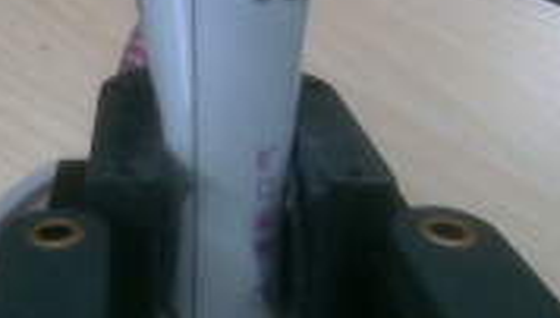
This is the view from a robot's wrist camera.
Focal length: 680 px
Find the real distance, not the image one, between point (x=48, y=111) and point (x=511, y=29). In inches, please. About 10.1 inches, straight-line.
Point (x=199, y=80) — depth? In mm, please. Its depth is about 82 millimetres.
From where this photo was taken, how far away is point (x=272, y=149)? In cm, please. I'd say 8.7 centimetres.
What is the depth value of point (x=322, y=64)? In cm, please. Approximately 38.2 centimetres.
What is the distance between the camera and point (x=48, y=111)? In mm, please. It's about 359 millimetres away.
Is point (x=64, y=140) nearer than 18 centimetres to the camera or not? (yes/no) No.
